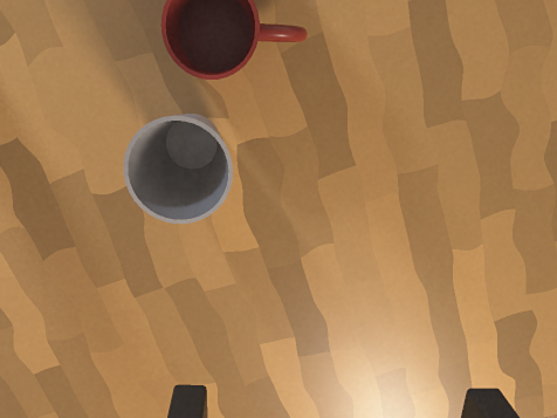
The mug located at (x=217, y=26) appears at a camera distance of 397 mm.
Compared with the point at (x=142, y=100), the point at (x=313, y=415) is farther from the lens by 114 mm.
The real-world distance between the mug located at (x=217, y=26) and the cup located at (x=178, y=169) is approximately 119 mm.
The range from the camera to the cup located at (x=178, y=169) is 417 mm.
Comparing how far the point at (x=196, y=333) and the point at (x=186, y=129) are from the camera, the nearer is the point at (x=186, y=129).
The point at (x=137, y=357) sits 485 mm from the camera.
The camera's distance to the point at (x=365, y=207) comes out to 458 mm.
Looking through the camera, the point at (x=547, y=232) is about 482 mm away.
